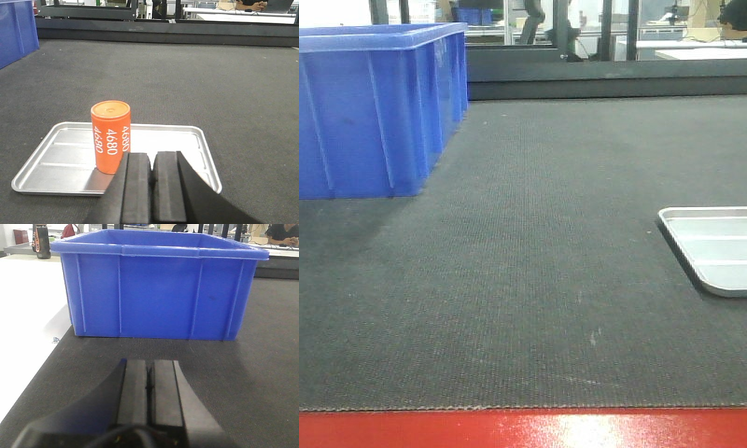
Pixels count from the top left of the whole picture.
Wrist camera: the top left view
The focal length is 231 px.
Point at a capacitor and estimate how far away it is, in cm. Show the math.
Location: (110, 136)
Edge pixels: (93, 139), (130, 136)
Size in pixels = sqrt((130 - 93)^2 + (139 - 136)^2) = 37 px
Physical size: about 4.4 cm
Distance from the camera = focal length * physical size / size in pixels = 231 * 4.4 / 37 = 27.5 cm
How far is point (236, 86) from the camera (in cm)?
57.4
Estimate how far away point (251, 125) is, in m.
0.414
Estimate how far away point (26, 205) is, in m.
0.249
